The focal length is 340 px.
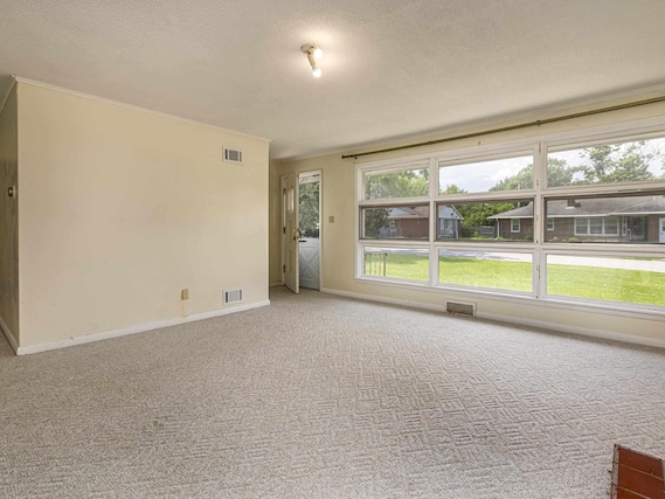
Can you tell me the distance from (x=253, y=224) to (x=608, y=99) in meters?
4.31

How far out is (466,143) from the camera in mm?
4349

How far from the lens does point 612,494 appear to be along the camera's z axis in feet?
4.51

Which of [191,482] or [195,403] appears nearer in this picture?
[191,482]

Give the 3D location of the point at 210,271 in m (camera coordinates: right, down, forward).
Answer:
(-1.53, 0.28, 4.43)

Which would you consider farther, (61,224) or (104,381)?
(61,224)

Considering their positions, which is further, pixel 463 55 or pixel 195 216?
pixel 195 216

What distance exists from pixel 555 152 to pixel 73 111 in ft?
16.1

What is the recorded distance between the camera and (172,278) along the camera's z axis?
4.08 metres

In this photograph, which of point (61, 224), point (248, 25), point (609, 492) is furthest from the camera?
point (61, 224)

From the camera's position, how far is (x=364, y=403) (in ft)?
7.22

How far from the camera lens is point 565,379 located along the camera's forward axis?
2.48m

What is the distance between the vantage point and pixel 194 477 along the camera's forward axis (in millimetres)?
1578

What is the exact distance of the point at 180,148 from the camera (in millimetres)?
4092

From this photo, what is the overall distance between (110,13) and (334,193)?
3.97m

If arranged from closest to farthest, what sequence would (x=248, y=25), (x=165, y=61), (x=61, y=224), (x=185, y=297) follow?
1. (x=248, y=25)
2. (x=165, y=61)
3. (x=61, y=224)
4. (x=185, y=297)

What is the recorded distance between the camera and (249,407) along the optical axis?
7.17 ft

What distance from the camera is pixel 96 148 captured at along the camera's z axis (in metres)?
3.47

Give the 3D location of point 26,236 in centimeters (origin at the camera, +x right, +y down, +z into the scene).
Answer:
(-265, -11, 312)

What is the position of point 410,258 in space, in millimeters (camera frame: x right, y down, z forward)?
(1168, 140, 5052)

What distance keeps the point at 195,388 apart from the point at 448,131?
408cm

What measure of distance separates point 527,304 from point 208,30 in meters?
4.04

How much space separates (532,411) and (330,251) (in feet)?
13.8
